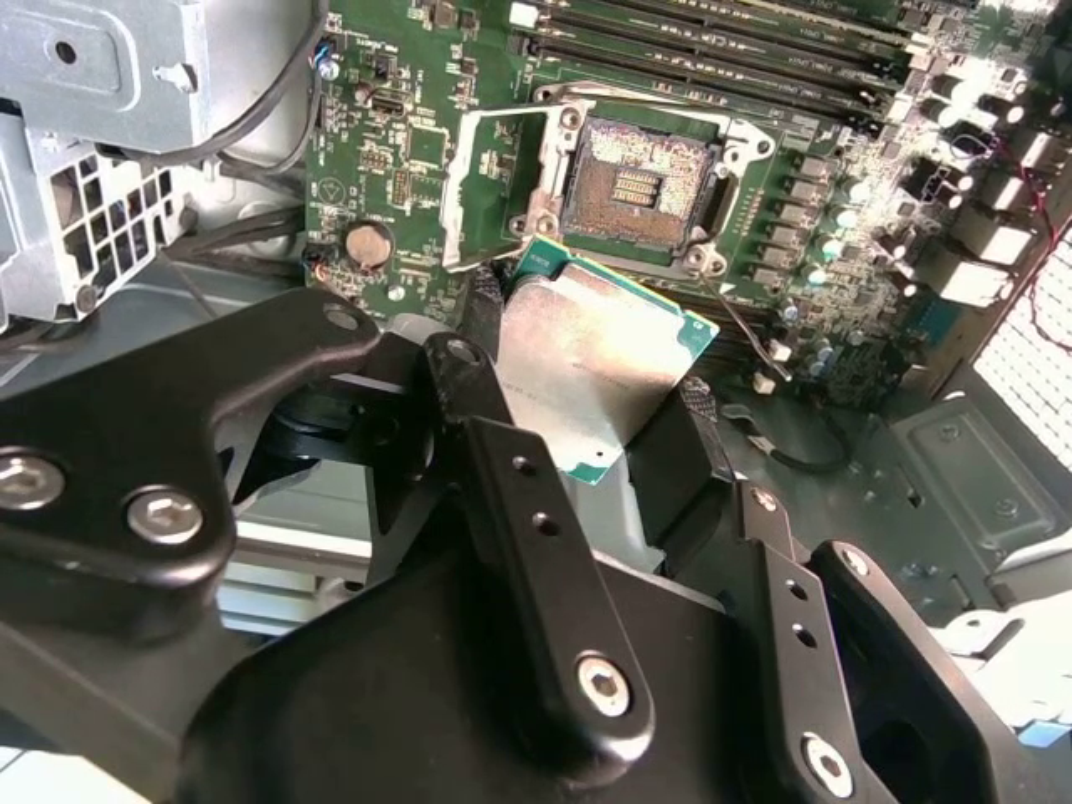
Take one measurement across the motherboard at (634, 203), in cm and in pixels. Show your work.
True span ≈ 31.0 cm
Edges: (309, 203), (1037, 203)
Apparent span = 1037 - 309 = 728 px
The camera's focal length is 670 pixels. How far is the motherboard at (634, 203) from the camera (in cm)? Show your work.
Depth = focal length × true span / apparent span = 670 × 31.0 / 728 = 28.5 cm
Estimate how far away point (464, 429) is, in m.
0.093
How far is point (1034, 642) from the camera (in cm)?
23.4
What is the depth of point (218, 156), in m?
0.300
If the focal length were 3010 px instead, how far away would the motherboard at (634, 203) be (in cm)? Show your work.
Depth = focal length × true span / apparent span = 3010 × 31.0 / 728 = 128.2 cm
